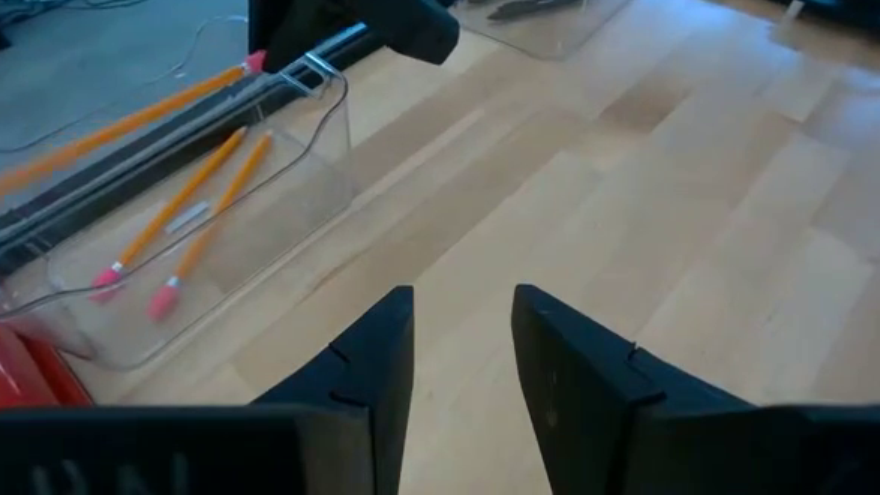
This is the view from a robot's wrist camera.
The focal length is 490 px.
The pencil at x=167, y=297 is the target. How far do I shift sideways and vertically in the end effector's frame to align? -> 19.7cm to the left, 11.5cm down.
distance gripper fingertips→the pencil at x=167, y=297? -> Roughly 31.9cm.
